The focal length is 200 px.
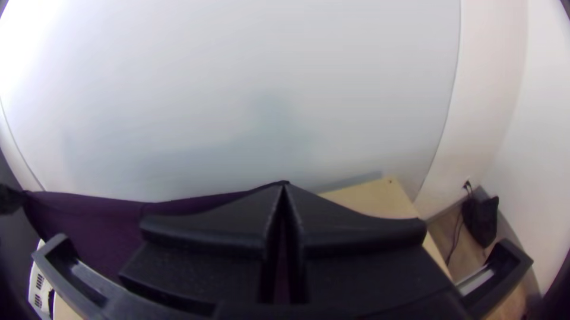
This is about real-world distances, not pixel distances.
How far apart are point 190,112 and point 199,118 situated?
0.024 metres

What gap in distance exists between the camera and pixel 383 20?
35.5 centimetres

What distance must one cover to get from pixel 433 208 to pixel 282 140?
3.661 feet

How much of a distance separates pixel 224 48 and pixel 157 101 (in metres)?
0.186

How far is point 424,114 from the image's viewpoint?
51.8cm

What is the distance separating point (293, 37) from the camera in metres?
0.356

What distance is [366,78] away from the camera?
0.427 metres

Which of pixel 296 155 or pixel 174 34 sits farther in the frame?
pixel 296 155

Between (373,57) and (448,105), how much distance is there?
0.385 metres

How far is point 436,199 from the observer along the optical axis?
0.885 metres

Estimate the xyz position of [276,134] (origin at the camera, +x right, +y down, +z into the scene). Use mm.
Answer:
(-21, -4, 469)

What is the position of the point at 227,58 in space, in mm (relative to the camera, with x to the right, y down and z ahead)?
(-111, -147, 357)

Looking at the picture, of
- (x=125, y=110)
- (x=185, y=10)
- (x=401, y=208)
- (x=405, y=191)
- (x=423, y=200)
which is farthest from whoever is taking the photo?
(x=423, y=200)

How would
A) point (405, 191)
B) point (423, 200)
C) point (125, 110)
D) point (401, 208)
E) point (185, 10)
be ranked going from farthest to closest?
1. point (423, 200)
2. point (405, 191)
3. point (401, 208)
4. point (125, 110)
5. point (185, 10)

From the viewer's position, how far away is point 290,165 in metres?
0.526

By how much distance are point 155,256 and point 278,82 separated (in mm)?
394

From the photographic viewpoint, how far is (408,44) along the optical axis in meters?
0.392

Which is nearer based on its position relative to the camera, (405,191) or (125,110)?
(125,110)

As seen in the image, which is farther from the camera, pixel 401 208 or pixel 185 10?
pixel 401 208

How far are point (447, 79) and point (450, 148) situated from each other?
349mm

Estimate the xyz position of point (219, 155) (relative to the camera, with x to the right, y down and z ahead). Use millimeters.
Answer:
(-158, 48, 474)

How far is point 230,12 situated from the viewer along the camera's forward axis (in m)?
0.309

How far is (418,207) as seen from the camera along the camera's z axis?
86.0cm
